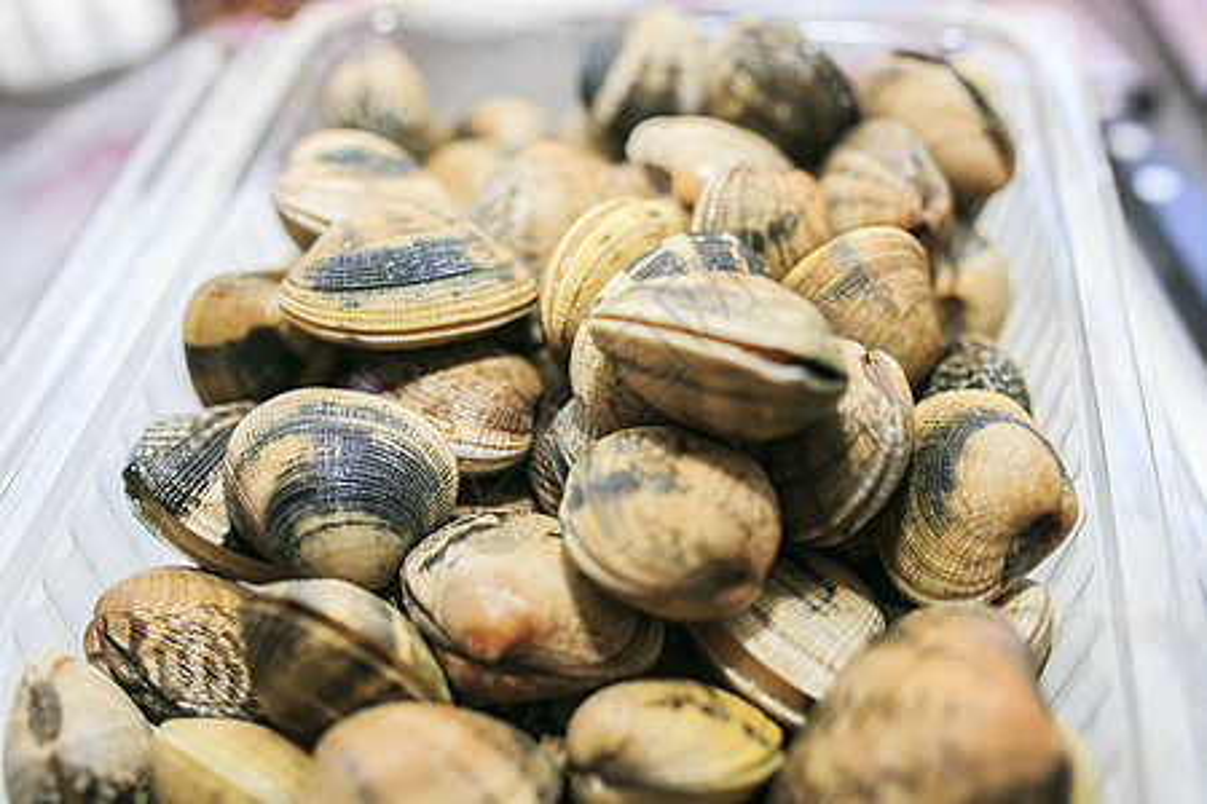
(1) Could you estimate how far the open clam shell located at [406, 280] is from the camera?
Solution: 9.1 in
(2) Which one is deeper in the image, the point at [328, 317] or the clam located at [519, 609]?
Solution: The point at [328, 317]
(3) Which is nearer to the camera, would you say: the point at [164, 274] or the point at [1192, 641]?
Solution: The point at [1192, 641]
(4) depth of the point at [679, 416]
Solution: 8.0 in
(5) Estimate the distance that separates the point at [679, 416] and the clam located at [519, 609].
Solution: 1.5 in
